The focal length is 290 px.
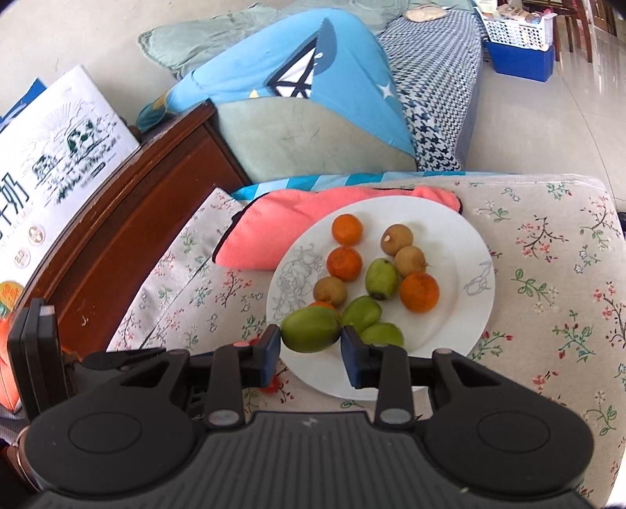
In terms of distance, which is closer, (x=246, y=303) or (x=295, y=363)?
(x=295, y=363)

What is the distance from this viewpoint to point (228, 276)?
0.37 metres

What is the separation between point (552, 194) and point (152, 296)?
53.5 cm

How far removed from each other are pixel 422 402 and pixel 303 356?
10.2cm

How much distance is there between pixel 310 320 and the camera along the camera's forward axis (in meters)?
0.14

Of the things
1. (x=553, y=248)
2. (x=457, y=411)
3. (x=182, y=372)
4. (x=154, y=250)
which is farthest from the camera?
(x=154, y=250)

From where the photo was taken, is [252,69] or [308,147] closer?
[252,69]

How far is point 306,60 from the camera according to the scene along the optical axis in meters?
0.30

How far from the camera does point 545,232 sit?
21.0cm

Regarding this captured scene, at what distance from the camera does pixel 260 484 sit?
0.126 ft

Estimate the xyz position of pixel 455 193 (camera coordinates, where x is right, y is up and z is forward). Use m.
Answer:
(0.165, 0.079, 0.293)

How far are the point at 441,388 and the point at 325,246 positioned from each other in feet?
0.78

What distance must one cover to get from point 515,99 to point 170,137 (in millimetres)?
1374

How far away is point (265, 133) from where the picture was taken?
1.435 feet

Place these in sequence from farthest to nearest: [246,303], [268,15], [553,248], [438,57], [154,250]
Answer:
[268,15] → [438,57] → [154,250] → [246,303] → [553,248]

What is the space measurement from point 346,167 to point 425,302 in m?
0.28

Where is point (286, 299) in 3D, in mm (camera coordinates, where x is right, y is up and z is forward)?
(-21, -35, 276)

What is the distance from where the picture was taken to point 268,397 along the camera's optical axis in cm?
23.3

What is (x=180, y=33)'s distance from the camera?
1.842ft

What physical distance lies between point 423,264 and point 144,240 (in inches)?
15.30

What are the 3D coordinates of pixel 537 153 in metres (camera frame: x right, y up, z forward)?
(0.747, 0.358, 0.681)

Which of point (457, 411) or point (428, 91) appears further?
point (428, 91)

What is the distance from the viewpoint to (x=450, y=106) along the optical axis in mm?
546
